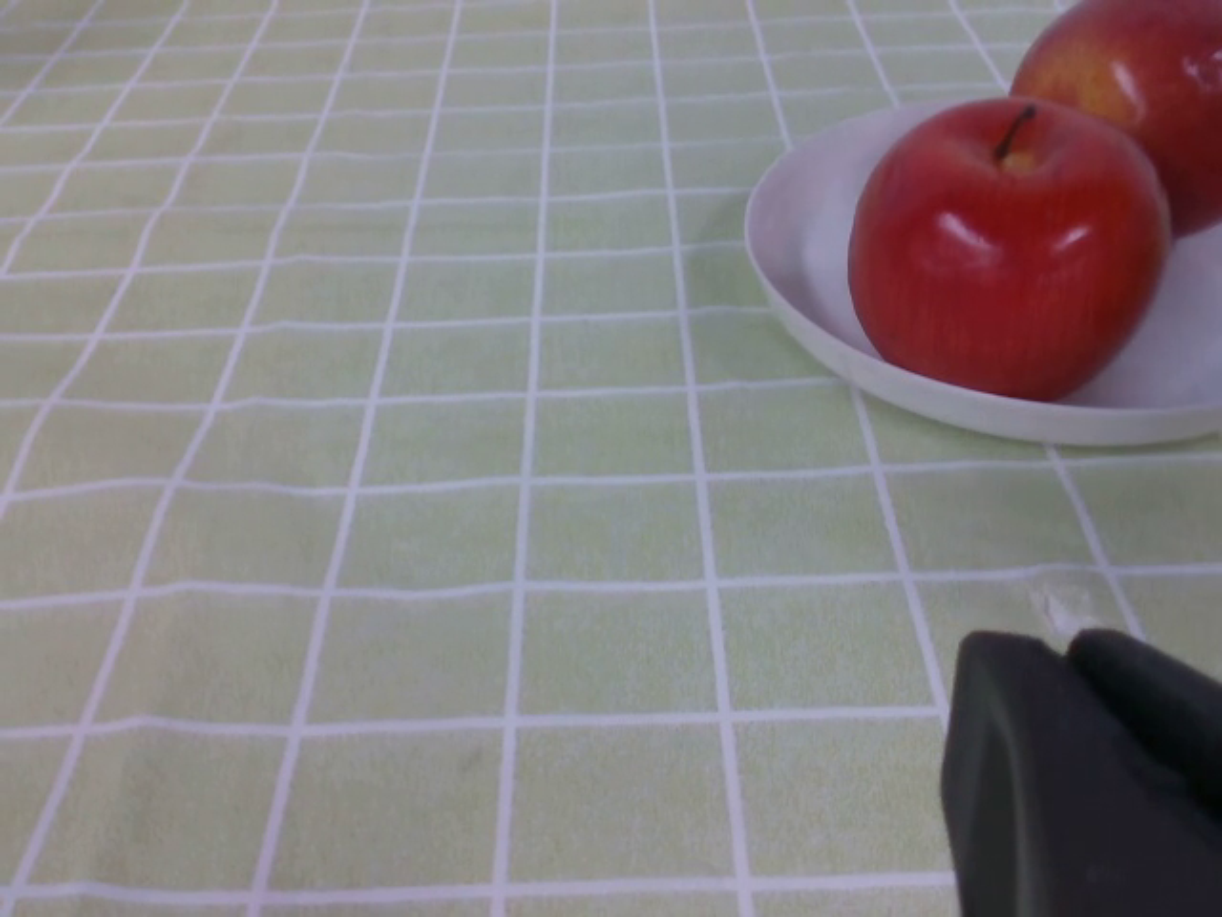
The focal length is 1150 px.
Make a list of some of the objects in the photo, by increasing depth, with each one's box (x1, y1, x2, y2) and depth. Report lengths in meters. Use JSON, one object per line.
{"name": "red apple", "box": [848, 97, 1172, 401], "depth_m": 0.282}
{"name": "red apple", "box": [1012, 0, 1222, 237], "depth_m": 0.327}
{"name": "white plate", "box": [745, 101, 1222, 445], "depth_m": 0.331}

